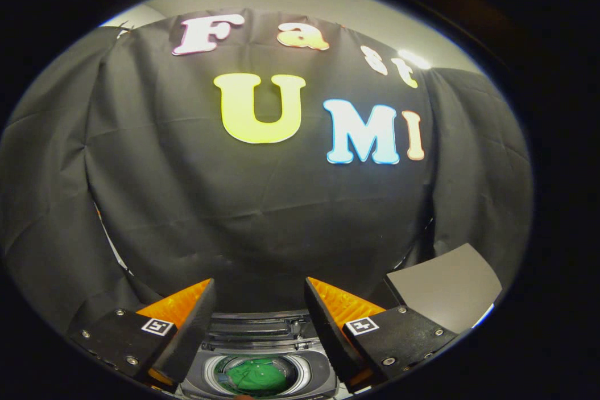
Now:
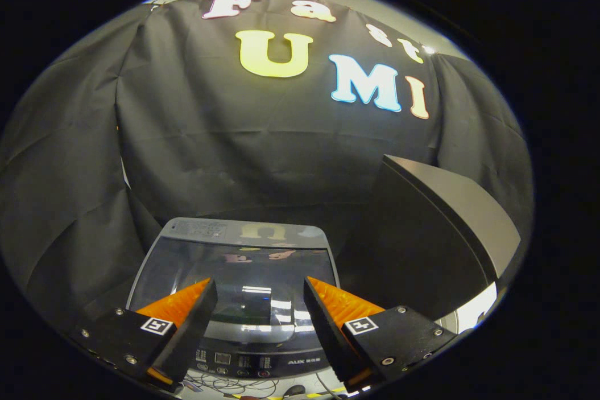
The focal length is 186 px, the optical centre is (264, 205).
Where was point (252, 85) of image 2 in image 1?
[240, 157]
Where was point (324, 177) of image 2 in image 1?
[322, 246]
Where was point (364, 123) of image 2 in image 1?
[362, 184]
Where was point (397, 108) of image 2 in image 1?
[395, 160]
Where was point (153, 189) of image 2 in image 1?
[152, 273]
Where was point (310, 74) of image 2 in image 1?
[304, 132]
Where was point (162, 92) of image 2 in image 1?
[140, 172]
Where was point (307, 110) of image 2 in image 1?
[301, 181]
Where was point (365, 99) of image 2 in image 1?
[363, 156]
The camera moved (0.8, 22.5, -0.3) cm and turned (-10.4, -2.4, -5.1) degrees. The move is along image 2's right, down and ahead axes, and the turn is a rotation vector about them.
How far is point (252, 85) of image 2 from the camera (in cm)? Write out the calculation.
Same point in image 1: (240, 157)
Lens distortion: too large to triangulate
Depth ≈ 56.2 cm
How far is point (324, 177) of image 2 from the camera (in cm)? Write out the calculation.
Same point in image 1: (322, 246)
Lens distortion: too large to triangulate
Depth ≈ 78.1 cm
